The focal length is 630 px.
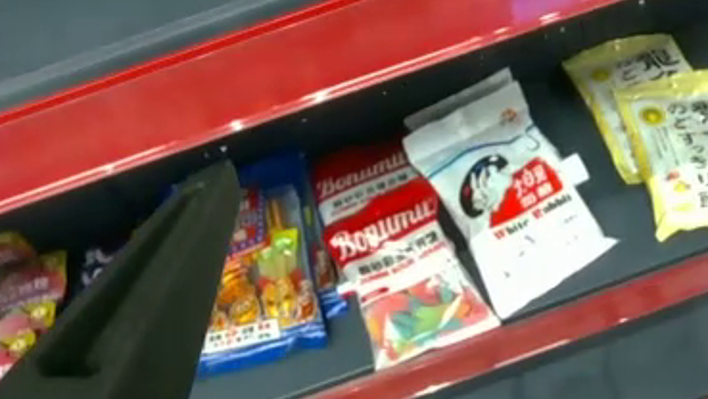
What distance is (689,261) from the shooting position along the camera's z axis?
1.907 feet

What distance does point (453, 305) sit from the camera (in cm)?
60.6

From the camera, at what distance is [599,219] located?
62.7 cm

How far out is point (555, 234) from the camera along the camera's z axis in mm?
607

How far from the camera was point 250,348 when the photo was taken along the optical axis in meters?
0.64

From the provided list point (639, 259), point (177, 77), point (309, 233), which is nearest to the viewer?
point (177, 77)

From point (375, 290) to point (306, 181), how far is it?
0.564 ft

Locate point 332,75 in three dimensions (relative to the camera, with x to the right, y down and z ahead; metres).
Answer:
(-0.009, -0.054, 0.284)

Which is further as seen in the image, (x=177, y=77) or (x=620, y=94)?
(x=620, y=94)

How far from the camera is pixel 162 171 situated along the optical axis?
2.509ft

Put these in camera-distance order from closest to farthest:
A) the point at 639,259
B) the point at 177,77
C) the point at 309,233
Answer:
1. the point at 177,77
2. the point at 639,259
3. the point at 309,233

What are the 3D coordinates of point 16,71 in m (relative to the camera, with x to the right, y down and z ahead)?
(-0.145, -0.055, 0.298)

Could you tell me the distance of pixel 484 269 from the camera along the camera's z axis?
614 millimetres

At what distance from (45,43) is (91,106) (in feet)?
0.15

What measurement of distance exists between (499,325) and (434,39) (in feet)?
1.27

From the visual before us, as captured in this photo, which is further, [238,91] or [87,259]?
[87,259]

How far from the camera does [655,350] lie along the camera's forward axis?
0.92 meters

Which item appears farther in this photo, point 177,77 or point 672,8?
point 672,8

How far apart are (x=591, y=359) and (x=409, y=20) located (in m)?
0.81

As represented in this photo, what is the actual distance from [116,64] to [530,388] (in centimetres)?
82.8

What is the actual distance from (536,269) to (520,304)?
0.04m

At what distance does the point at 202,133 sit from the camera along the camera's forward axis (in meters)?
0.29

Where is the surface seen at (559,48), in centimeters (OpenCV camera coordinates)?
(24.3, -17.7, 73.0)
